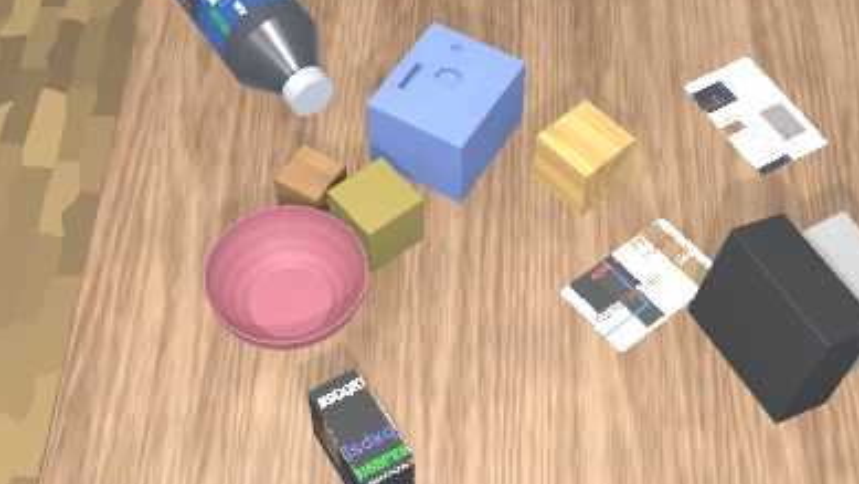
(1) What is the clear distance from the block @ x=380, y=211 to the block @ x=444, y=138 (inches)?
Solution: About 0.8 in.
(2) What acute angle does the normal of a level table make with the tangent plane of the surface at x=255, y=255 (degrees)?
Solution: About 44 degrees.
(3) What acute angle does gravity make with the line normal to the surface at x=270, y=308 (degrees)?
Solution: About 0 degrees.
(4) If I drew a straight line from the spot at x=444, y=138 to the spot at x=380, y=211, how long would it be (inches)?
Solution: About 2.3 in.
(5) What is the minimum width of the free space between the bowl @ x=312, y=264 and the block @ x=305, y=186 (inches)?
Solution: About 0.4 in.
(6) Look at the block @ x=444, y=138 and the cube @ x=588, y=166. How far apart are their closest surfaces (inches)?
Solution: About 1.1 in.
